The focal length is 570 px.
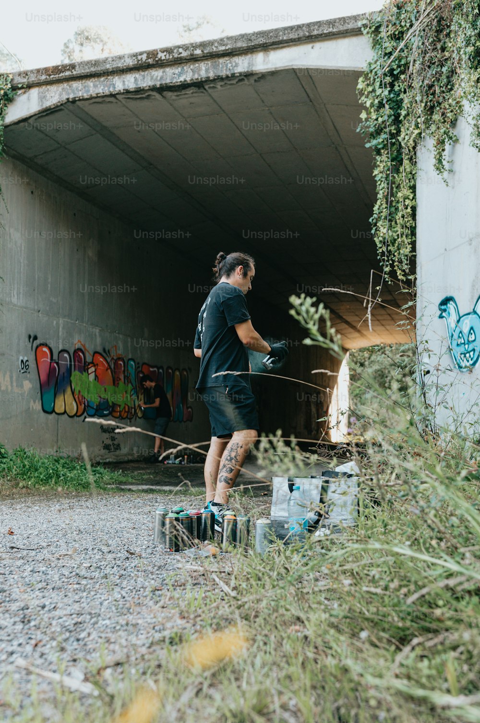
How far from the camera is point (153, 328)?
511 inches

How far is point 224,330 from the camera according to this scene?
3.96m

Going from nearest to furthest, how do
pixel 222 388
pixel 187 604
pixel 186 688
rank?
pixel 186 688 < pixel 187 604 < pixel 222 388

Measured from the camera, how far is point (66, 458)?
888 centimetres

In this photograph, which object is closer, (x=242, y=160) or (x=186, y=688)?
(x=186, y=688)

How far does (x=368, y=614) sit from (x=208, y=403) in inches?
93.0

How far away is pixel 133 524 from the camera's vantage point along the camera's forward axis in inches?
160

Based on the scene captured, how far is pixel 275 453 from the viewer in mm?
2172

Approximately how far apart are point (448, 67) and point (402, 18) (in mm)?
945

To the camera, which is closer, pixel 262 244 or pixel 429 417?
pixel 429 417

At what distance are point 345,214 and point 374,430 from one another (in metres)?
10.5

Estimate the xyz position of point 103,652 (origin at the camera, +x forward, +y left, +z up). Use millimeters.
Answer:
(1663, 398, -849)

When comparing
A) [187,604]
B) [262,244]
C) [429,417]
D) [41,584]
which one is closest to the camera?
[187,604]

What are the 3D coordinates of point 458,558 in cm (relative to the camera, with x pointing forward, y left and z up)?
(159, -61, -55)

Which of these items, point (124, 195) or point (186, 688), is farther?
point (124, 195)

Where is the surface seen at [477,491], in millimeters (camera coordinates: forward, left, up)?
(2219, -927, -506)

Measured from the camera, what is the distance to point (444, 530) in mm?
1696

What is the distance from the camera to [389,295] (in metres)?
19.1

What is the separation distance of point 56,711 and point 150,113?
26.1 ft

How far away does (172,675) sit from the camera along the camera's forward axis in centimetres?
148

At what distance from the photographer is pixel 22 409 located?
831 centimetres

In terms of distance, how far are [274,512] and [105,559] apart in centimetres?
90

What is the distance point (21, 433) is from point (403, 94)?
6615 millimetres
